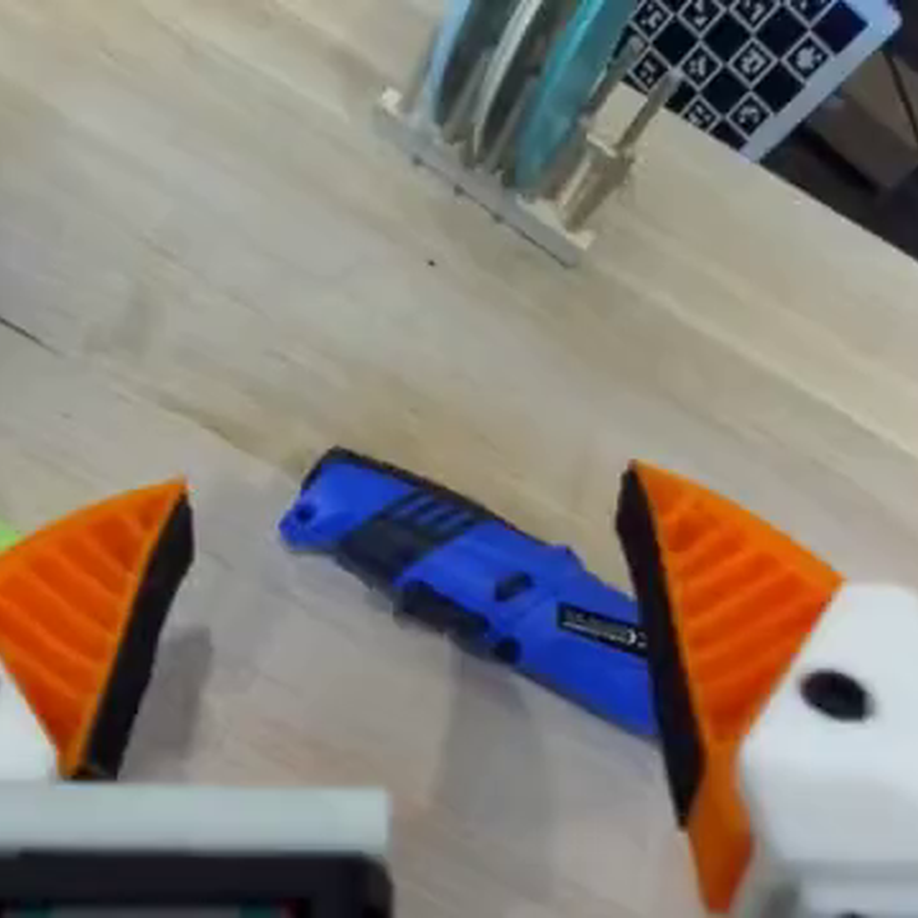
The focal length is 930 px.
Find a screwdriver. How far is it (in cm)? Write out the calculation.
Location: (475, 587)
Edge pixels: (462, 644), (520, 531)
Span in the image = √((520 − 462)² + (644 − 531)²) = 127 px
Real span ≈ 4.9 cm
Distance from the camera = focal length × real span / span in the image = 930 × 4.9 / 127 = 35.9 cm
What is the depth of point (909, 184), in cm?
198.6
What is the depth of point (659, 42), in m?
1.391
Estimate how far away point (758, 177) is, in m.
0.539
